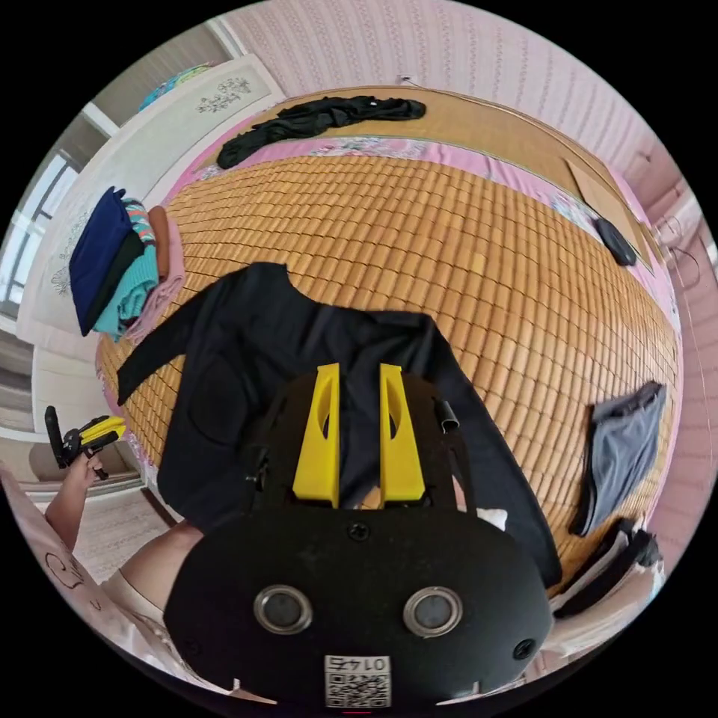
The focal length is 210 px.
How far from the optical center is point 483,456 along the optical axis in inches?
10.17

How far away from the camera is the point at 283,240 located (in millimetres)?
396

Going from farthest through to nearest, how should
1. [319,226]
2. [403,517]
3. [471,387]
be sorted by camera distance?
[319,226] > [471,387] > [403,517]

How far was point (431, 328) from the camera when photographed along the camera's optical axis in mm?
306

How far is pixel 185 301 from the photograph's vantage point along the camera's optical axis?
421mm

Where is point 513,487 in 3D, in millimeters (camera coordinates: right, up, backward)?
(242, -188, -235)

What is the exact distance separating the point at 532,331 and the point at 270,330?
460 millimetres

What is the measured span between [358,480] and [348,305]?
0.908ft

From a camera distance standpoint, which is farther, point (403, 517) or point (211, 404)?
point (211, 404)

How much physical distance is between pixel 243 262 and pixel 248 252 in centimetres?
2.8

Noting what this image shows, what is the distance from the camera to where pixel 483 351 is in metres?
0.290

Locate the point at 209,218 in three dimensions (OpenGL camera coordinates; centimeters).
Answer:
(-48.1, 47.8, -48.4)

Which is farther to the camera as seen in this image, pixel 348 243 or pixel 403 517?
pixel 348 243

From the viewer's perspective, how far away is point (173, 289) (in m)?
0.422

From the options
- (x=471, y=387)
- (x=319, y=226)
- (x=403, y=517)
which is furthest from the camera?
(x=319, y=226)

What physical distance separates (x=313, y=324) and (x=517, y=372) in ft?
1.130

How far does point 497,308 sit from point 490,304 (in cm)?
1.5

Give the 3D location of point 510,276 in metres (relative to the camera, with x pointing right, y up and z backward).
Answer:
(0.277, 0.159, -0.297)

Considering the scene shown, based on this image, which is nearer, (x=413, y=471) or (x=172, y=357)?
(x=413, y=471)

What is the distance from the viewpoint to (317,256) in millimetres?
371

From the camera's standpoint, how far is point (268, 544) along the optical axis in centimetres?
3.9

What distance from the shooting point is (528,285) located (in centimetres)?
28.8

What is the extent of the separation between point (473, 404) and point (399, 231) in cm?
33.9
